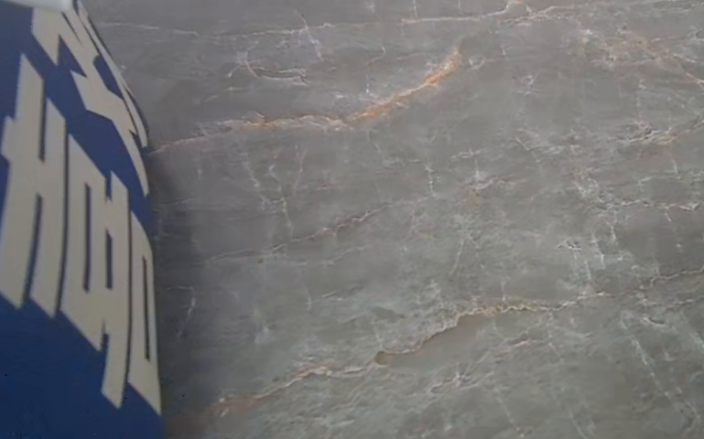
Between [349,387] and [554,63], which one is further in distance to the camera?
[554,63]

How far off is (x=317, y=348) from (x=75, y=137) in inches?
3.60

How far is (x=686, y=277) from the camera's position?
206mm

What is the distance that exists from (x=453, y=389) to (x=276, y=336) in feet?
0.21

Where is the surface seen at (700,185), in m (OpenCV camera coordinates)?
(0.147, -0.014, 0.235)

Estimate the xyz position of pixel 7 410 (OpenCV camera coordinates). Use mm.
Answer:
(-58, 32, 124)

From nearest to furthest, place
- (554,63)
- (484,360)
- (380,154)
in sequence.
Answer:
(484,360) → (380,154) → (554,63)

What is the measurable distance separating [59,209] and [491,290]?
0.13 meters

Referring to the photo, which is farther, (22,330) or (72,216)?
(72,216)

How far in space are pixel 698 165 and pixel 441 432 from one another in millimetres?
158

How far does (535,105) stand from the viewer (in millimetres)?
282

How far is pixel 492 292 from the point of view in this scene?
21.6cm

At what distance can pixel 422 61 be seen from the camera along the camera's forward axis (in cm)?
31.5

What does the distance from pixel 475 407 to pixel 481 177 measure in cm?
9.9

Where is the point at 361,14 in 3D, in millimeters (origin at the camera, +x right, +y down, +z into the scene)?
(9, -106, 352)

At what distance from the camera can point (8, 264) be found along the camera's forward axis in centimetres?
13.9

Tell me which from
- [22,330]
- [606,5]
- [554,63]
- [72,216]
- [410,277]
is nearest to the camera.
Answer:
[22,330]

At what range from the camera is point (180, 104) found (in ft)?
1.02

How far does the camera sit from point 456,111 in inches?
11.24

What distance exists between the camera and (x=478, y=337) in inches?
8.06

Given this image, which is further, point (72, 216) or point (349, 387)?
point (349, 387)

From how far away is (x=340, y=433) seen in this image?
0.624 feet

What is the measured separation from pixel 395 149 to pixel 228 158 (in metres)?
0.07
